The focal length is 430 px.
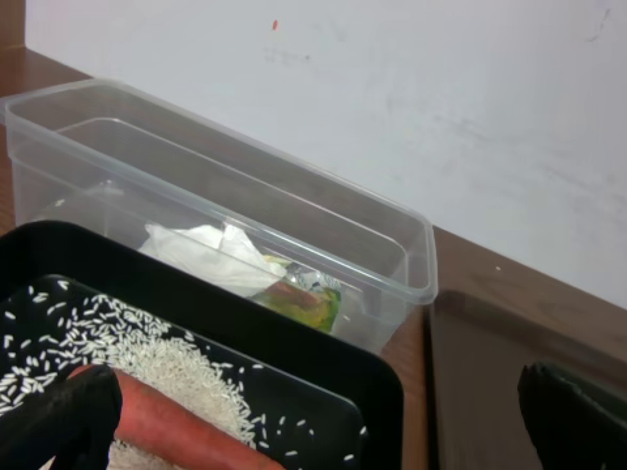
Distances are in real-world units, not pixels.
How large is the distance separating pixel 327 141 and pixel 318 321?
341 mm

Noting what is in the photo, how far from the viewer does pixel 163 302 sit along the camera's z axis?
0.303 meters

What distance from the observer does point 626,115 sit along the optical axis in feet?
1.676

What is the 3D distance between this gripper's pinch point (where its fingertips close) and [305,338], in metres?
0.201

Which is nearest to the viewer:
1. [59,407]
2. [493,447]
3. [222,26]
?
[59,407]

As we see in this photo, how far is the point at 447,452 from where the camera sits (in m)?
0.295

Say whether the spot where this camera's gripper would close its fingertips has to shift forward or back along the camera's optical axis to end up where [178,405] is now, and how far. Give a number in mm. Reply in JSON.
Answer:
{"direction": "forward", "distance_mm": 133}

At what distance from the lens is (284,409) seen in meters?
0.280

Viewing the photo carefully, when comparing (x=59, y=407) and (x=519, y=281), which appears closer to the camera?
(x=59, y=407)

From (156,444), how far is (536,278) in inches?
21.64

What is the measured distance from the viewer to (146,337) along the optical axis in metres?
0.289

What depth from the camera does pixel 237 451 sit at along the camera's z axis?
8.69 inches

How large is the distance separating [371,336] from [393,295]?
4.9cm

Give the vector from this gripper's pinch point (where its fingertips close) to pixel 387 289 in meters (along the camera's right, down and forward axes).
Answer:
(0.048, 0.002, 0.185)

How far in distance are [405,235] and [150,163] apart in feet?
0.829

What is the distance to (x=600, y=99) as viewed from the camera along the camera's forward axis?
508 millimetres

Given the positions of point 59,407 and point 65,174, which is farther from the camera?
point 65,174

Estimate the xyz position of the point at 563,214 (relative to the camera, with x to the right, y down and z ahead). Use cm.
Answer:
(34.6, -2.8, 57.7)

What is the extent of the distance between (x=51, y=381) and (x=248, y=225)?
14.4 cm

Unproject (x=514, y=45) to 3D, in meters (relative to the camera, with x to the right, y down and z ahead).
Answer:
(0.242, -0.229, 0.502)

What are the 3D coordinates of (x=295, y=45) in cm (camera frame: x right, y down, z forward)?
(-2.3, -24.7, 54.9)

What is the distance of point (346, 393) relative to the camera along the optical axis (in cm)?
30.0

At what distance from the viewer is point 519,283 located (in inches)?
21.99

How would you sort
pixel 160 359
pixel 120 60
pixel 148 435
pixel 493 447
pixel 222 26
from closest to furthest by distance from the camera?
pixel 148 435, pixel 160 359, pixel 493 447, pixel 222 26, pixel 120 60

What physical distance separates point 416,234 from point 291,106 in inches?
12.00

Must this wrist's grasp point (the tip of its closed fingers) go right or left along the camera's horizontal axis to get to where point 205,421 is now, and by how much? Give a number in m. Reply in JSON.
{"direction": "left", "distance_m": 0.059}

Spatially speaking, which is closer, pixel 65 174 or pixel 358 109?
pixel 65 174
